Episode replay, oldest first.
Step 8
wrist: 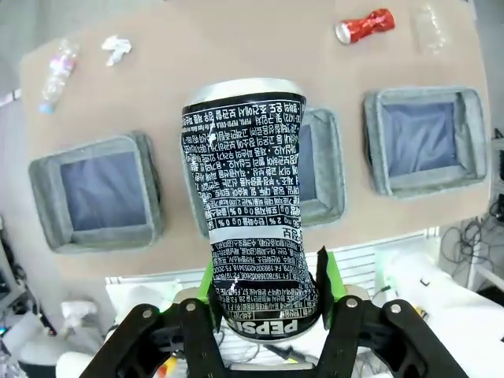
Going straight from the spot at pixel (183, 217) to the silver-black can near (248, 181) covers 52 centimeters.
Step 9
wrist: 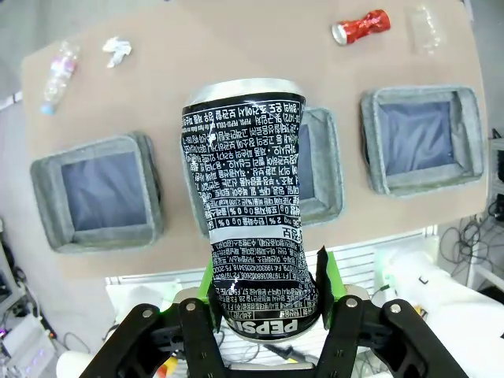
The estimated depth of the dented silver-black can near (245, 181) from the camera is 10 centimeters.
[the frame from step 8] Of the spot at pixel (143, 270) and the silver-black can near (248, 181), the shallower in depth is the silver-black can near (248, 181).
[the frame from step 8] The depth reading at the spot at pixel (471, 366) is 35 centimeters.
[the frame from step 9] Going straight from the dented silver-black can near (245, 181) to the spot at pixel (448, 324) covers 60 centimeters.
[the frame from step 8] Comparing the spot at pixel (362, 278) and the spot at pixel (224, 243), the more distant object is the spot at pixel (362, 278).
